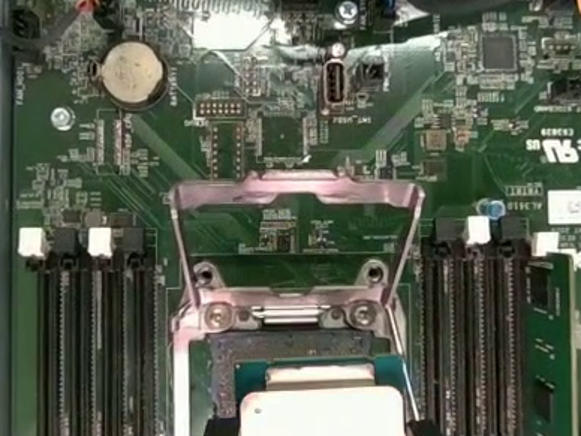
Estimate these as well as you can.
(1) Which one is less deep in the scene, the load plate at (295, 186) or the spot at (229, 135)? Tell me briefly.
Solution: Looks like the load plate at (295, 186).
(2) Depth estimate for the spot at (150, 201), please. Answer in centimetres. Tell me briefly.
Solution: Estimated at 19.5 centimetres.
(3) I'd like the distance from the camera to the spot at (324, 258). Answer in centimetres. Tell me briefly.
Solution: Looks like 19.7 centimetres.
